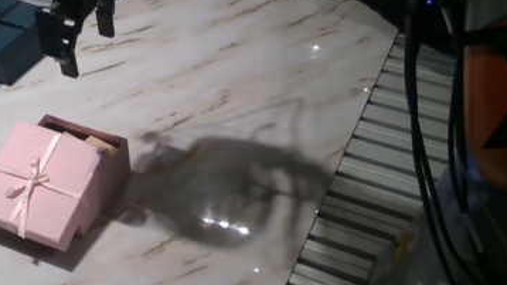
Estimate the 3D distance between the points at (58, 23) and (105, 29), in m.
0.131
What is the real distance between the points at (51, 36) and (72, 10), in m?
0.042
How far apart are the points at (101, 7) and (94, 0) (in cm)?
4.6
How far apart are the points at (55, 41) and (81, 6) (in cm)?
5.3
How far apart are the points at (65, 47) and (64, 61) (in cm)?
2.1
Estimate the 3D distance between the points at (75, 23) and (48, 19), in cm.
4.3
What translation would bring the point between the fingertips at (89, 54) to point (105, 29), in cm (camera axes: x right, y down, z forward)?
1.8, -3.7, 1.7
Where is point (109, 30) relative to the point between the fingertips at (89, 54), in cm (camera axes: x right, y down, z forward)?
2.4, -3.5, 1.5
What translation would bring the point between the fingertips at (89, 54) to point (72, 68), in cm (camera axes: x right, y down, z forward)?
-1.6, 2.6, -4.1
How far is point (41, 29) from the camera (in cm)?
73.9
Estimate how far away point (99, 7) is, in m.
0.834
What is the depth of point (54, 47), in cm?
74.8
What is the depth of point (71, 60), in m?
0.787
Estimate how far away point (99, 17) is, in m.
0.844
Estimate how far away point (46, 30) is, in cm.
73.8
